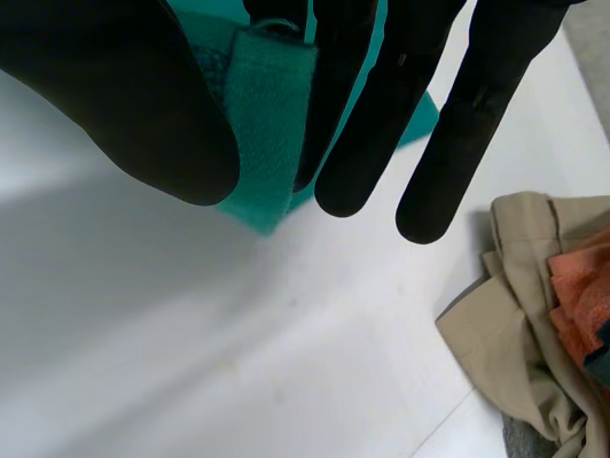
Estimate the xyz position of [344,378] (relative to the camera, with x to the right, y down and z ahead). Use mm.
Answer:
(25, 97, 294)

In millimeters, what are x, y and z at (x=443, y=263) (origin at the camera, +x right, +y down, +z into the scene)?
(113, 28, 375)

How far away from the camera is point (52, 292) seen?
0.21 metres

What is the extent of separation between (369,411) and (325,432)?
39mm

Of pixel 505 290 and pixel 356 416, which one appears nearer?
pixel 356 416

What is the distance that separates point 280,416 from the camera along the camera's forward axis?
0.26 m

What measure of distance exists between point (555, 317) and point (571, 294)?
0.073 feet

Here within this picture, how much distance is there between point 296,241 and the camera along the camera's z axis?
0.29m

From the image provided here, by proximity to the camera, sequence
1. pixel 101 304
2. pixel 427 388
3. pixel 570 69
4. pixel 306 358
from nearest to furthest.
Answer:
pixel 101 304 < pixel 306 358 < pixel 427 388 < pixel 570 69

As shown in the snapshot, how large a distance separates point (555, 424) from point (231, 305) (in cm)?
24.8

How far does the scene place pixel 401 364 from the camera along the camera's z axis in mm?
327

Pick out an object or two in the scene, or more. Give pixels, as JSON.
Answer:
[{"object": "hemmed towel", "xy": [266, 107]}]

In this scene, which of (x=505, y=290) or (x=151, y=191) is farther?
(x=505, y=290)

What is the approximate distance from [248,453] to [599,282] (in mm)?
250

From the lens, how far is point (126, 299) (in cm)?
22.5

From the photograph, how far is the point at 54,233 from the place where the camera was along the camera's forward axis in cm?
21.2

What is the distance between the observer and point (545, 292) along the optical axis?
13.33 inches

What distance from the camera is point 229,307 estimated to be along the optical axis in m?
0.26
